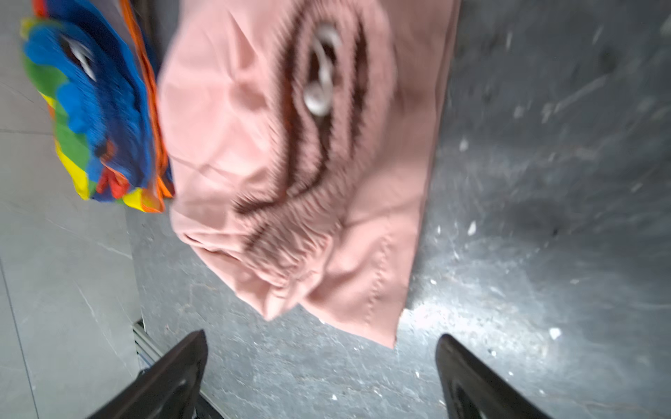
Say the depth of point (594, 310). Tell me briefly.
Point (594, 310) has a depth from the camera of 113mm.
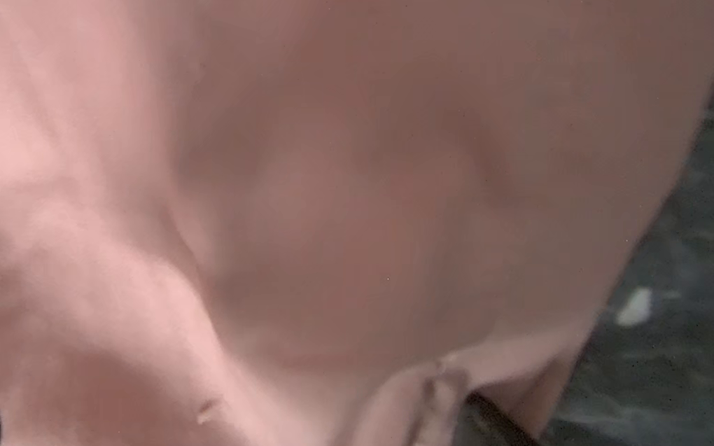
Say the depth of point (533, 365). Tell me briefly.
Point (533, 365) has a depth from the camera of 103mm.
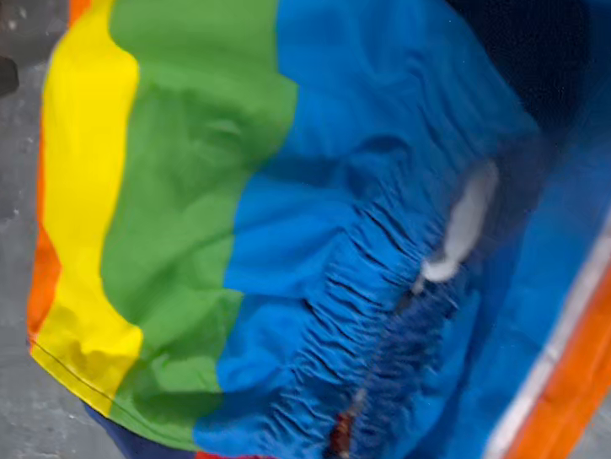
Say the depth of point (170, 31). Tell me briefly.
Point (170, 31) has a depth from the camera of 178mm.
